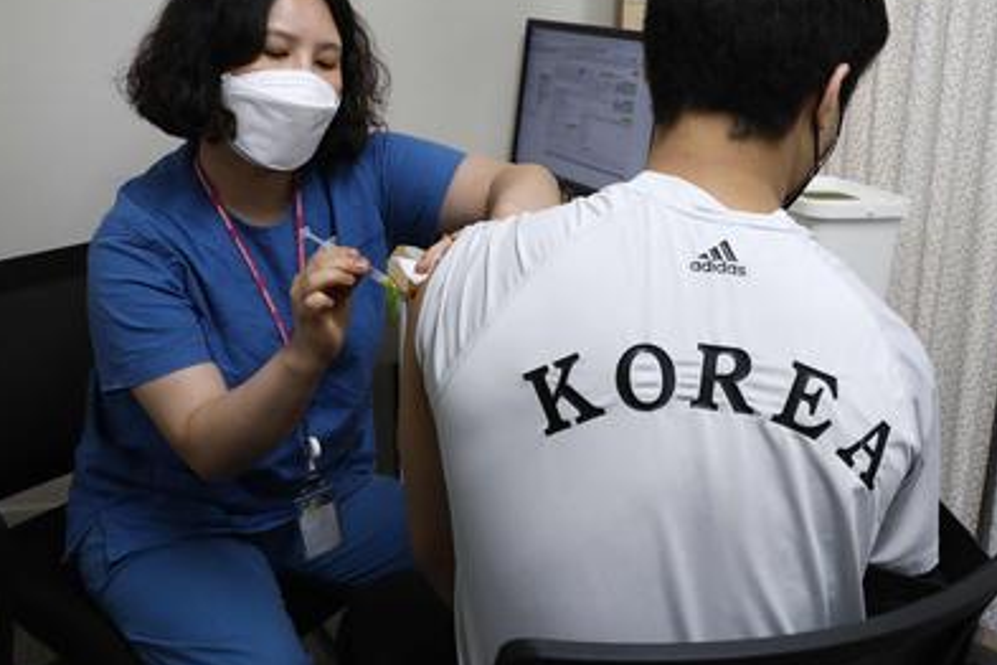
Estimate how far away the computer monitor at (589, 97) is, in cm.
211.5
